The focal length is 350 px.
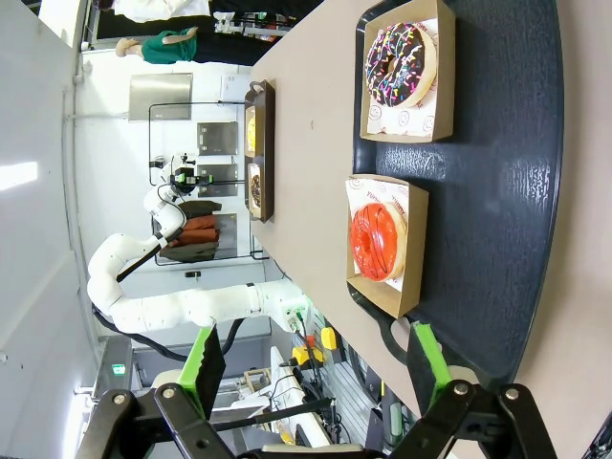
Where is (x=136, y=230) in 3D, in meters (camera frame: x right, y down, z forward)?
(-2.057, -0.078, 3.851)

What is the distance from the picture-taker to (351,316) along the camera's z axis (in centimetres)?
54.6

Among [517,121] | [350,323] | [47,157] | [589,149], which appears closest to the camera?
[589,149]

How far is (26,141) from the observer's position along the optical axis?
2.153 meters

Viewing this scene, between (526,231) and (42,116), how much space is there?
3592mm

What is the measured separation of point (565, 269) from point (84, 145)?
14.090 ft

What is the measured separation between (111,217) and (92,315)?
1243 millimetres

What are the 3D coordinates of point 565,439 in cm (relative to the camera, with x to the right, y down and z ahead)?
(20.9, 16.3, 18.7)

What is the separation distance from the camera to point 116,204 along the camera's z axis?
3661mm

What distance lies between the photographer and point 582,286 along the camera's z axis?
0.190m

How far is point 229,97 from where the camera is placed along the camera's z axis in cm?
385.1

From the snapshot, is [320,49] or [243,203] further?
[243,203]

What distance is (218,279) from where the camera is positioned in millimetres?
4444

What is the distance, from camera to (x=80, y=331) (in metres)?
3.313

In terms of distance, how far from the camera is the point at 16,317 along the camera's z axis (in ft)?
6.383

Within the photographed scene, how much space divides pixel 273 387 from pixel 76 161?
11.689 ft

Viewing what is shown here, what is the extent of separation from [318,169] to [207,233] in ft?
12.005

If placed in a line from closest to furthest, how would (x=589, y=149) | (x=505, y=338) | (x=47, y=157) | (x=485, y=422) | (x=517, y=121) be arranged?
1. (x=485, y=422)
2. (x=589, y=149)
3. (x=517, y=121)
4. (x=505, y=338)
5. (x=47, y=157)

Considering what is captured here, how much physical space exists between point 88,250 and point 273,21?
3285 mm

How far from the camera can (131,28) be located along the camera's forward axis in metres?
3.174

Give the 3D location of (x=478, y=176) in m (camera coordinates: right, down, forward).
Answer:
(0.151, -0.054, 0.277)

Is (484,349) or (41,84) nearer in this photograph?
(484,349)

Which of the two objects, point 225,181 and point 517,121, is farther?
point 225,181
